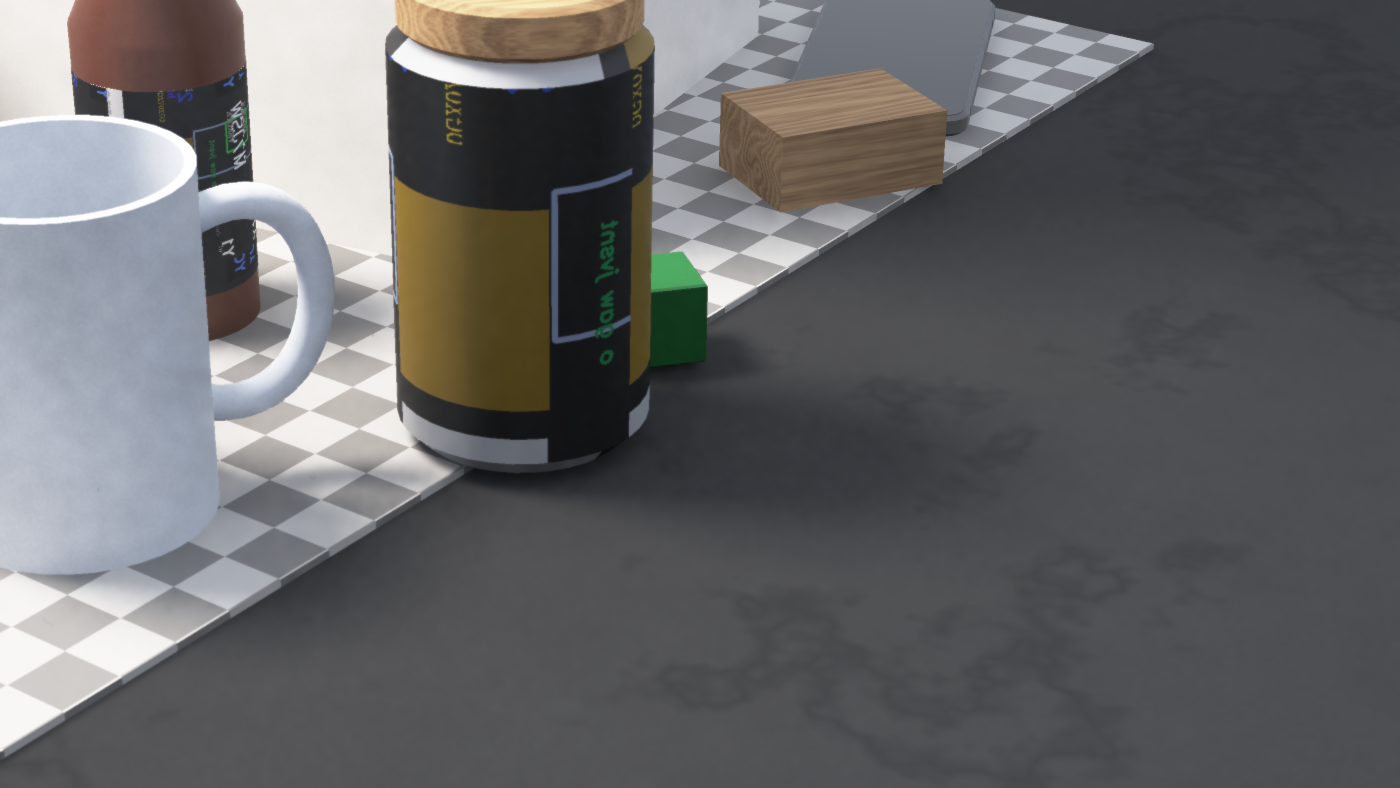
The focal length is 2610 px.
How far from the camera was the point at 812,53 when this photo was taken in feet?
3.35

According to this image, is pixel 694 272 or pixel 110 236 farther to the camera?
pixel 694 272

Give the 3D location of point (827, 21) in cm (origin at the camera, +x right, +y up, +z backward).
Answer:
(5.2, 15.1, -105.6)

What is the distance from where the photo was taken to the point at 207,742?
0.62 meters

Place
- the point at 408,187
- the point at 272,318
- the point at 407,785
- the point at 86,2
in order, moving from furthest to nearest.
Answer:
the point at 272,318
the point at 86,2
the point at 408,187
the point at 407,785

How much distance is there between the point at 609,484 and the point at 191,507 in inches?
4.58

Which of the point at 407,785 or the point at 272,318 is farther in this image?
the point at 272,318

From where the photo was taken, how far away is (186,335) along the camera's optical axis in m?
0.67

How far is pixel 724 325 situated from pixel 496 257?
0.14 metres

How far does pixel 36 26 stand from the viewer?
882 mm

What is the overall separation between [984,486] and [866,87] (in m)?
0.24

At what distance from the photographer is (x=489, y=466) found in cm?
72.8

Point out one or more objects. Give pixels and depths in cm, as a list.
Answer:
- mug [123, 340]: 65.4 cm

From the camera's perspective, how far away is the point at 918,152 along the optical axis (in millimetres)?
917

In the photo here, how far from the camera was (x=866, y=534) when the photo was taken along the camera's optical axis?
710 mm

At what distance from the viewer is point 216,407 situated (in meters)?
0.71

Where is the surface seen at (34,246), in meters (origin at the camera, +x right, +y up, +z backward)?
(-0.162, 0.036, -0.635)

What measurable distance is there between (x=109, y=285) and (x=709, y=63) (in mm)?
417
